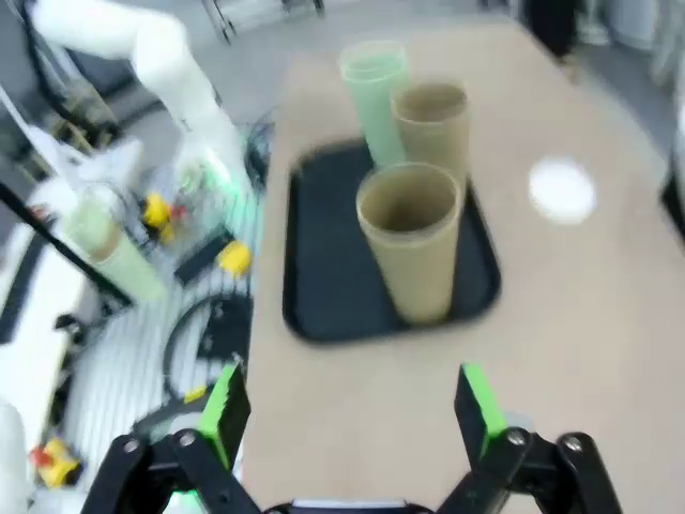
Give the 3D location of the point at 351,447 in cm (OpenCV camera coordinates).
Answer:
(0.7, 18.1, 36.8)

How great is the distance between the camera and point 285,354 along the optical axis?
1.465 ft

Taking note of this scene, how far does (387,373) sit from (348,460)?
103mm

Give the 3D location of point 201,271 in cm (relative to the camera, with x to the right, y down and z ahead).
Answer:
(-28.9, 0.3, 75.2)

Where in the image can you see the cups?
(413, 240)

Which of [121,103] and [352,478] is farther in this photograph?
[121,103]

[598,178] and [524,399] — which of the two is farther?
[598,178]

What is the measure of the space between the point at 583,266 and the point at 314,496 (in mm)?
402

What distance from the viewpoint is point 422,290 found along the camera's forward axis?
0.365 m

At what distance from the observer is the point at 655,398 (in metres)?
0.301

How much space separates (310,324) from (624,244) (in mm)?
414

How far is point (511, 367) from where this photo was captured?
0.372 meters

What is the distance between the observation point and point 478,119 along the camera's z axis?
58.9cm

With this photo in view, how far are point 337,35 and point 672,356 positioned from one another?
333.4 cm

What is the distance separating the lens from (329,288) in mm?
480

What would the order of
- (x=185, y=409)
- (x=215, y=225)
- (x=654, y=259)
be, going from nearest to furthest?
1. (x=654, y=259)
2. (x=185, y=409)
3. (x=215, y=225)

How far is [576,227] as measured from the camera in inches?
17.27

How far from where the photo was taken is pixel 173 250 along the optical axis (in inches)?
32.10
